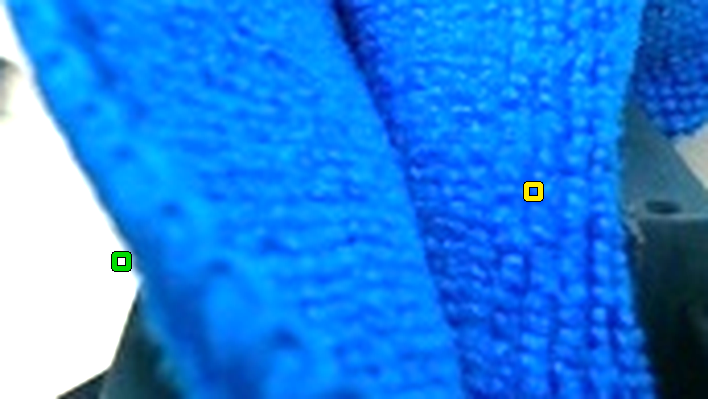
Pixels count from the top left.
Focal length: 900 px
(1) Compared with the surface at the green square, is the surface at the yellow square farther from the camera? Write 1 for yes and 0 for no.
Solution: 0
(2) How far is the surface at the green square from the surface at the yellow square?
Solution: 0.173 metres
